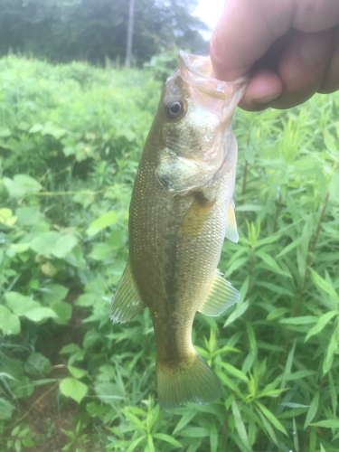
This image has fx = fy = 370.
- Estimate how far from the lens the stem seen at (x=307, y=268) is.
- 55.1 centimeters
